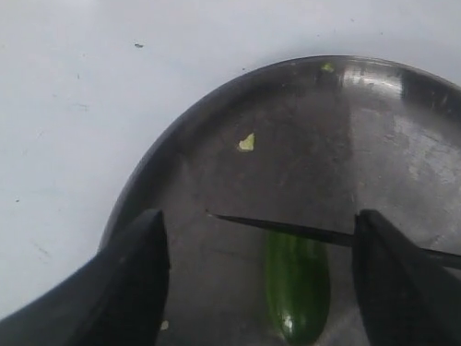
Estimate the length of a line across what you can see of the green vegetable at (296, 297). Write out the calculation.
Actual size: about 2.9 cm
Endpoints: (265, 297), (330, 297)
Size in pixels = 330 - 265 = 65 px
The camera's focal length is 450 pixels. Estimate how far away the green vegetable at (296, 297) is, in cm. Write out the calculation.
Depth = focal length * actual size / size in pixels = 450 * 2.9 / 65 = 20.1 cm
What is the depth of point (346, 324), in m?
0.222
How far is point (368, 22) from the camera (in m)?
0.304
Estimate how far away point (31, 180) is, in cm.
22.8
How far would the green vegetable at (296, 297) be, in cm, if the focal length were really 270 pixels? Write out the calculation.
Depth = focal length * actual size / size in pixels = 270 * 2.9 / 65 = 12.0 cm
